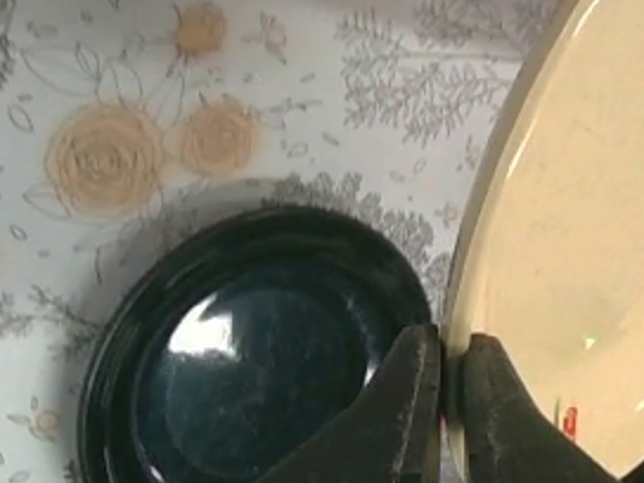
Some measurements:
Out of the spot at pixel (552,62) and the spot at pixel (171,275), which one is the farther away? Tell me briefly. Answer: It would be the spot at pixel (171,275).
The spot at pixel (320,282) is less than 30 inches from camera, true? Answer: Yes
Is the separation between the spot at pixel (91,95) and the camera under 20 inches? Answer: Yes
